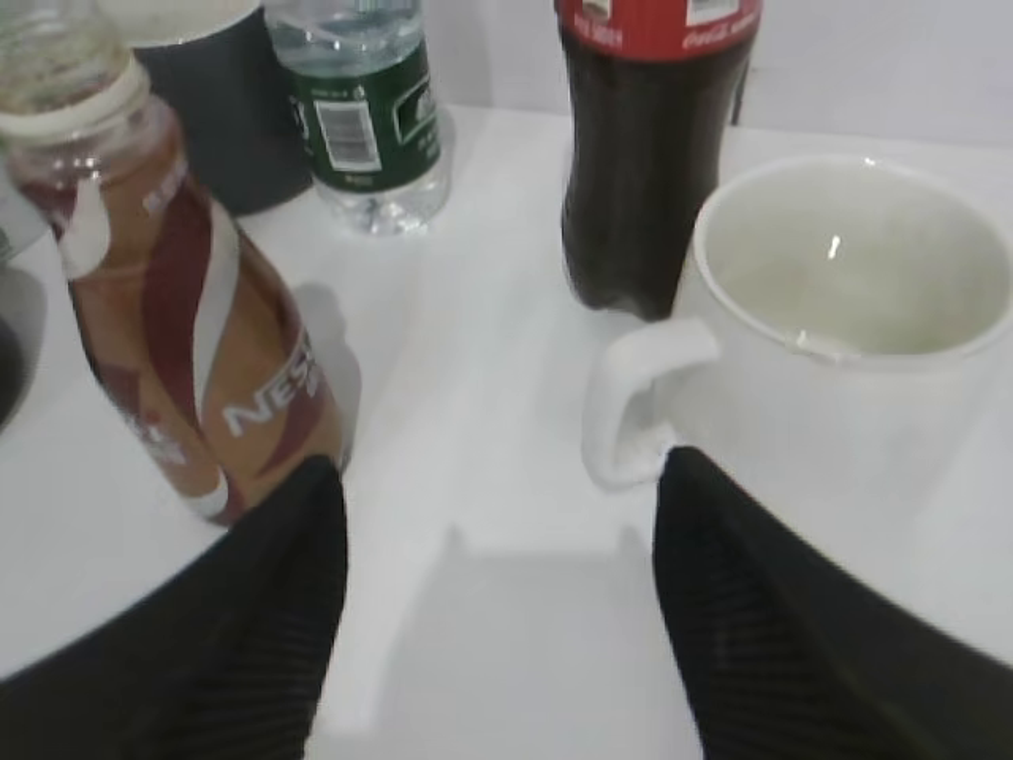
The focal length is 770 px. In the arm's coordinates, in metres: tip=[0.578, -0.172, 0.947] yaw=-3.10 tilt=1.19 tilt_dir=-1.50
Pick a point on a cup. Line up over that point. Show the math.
Cup: pixel (803, 277)
Spot straight below the gripper: (526, 752)
Offset right in the picture ≈ 0.091 m
Offset up in the picture ≈ 0.112 m
Picture right, in the arm's axes = (cos(yaw), sin(yaw)) = (cos(-3.10), sin(-3.10)) = (-0.999, -0.042)
Picture up, in the arm's axes = (-sin(yaw), cos(yaw)) = (0.042, -0.999)
Move = offset right × picture right + offset up × picture up = 0.091 × (-0.999, -0.042) + 0.112 × (0.042, -0.999) = (-0.086, -0.116) m
New position = tip + move = (0.578, -0.172) + (-0.086, -0.116) = (0.492, -0.288) m
Length of the move = √((-0.086)² + (-0.116)²) = 0.144 m
Lined up already (within 0.02 m)? 0.144 ≥ 0.02, so no
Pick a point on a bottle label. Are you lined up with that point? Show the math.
Bottle label: pixel (371, 133)
Spot straight below the gripper: (526, 752)
Offset right in the picture ≈ -0.050 m
Offset up in the picture ≈ 0.207 m
Picture right, in the arm's axes = (cos(yaw), sin(yaw)) = (cos(-3.10), sin(-3.10)) = (-0.999, -0.042)
Picture up, in the arm's axes = (-sin(yaw), cos(yaw)) = (0.042, -0.999)
Move = offset right × picture right + offset up × picture up = -0.050 × (-0.999, -0.042) + 0.207 × (0.042, -0.999) = (0.059, -0.205) m
New position = tip + move = (0.578, -0.172) + (0.059, -0.205) = (0.637, -0.377) m
Length of the move = √(0.059² + (-0.205)²) = 0.213 m
Lined up (within 0.02 m)? 0.213 ≥ 0.02, so no
